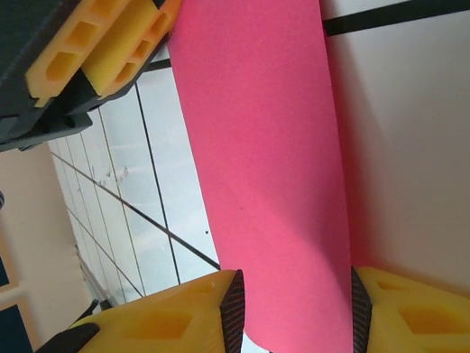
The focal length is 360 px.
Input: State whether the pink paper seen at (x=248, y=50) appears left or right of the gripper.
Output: Left.
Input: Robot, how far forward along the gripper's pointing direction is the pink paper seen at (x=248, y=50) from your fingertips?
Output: 1.9 in.
